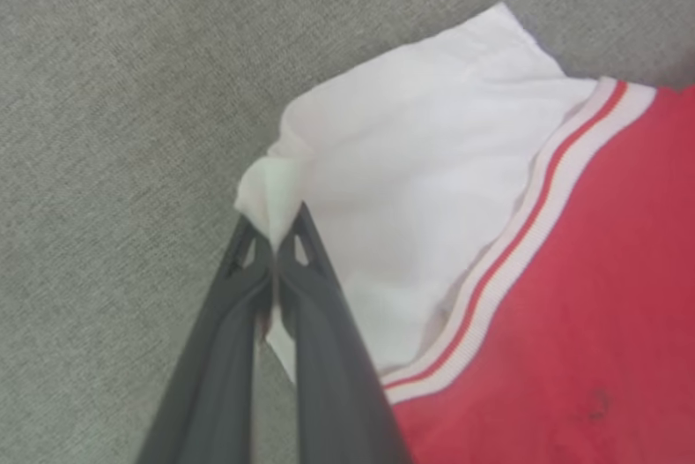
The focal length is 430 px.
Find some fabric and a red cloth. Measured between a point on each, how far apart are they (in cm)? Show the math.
Fabric: pixel (413, 137), depth: about 15.4 cm
Red cloth: pixel (663, 369), depth: about 16.7 cm
Gap in the image plane: about 14.0 cm
Depth gap = 16.7 - 15.4 = 1.3 cm
Distance = sqrt(gap in the image plane^2 + depth gap^2) = sqrt(14.0^2 + 1.3^2) = 14.1 cm
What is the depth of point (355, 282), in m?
0.156
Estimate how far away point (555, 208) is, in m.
0.157
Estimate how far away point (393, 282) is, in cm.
15.6
